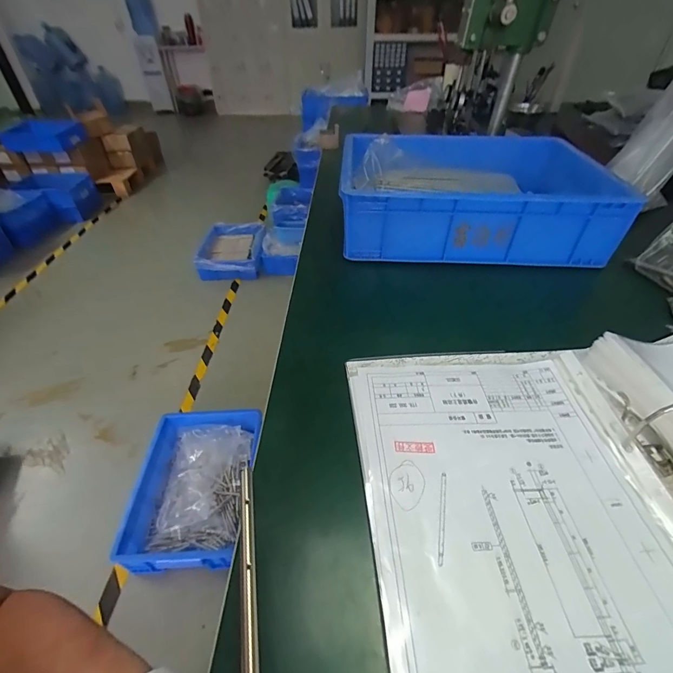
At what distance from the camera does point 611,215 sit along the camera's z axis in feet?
1.613

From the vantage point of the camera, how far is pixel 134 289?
1746 millimetres

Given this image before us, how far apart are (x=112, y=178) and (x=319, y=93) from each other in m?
1.142

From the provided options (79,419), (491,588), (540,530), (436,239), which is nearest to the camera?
(491,588)

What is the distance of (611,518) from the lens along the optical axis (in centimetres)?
28.2

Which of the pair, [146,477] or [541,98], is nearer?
[146,477]

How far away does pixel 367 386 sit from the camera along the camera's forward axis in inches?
14.81

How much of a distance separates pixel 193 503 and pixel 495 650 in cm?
82.2

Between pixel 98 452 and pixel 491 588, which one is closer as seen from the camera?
pixel 491 588

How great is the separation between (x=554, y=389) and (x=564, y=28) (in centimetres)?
120.2

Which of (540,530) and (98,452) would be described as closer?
(540,530)

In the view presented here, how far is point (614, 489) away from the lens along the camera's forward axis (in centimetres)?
29.7

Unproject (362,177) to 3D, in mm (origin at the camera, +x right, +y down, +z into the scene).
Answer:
(44, -275, 635)

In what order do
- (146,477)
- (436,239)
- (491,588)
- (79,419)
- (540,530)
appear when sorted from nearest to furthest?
(491,588) → (540,530) → (436,239) → (146,477) → (79,419)

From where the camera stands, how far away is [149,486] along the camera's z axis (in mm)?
974

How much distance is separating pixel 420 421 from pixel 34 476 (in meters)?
1.165

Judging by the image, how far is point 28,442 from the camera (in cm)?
105.1

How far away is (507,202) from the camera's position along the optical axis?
0.492 meters

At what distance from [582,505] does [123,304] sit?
185.3cm

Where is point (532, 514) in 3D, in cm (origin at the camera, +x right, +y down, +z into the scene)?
(15.2, 13.8, 28.5)

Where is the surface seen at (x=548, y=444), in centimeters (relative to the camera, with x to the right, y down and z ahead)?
(19.0, 9.7, 32.9)

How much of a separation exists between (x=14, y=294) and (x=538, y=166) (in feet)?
5.878

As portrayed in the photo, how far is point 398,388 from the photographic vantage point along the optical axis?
1.230 ft
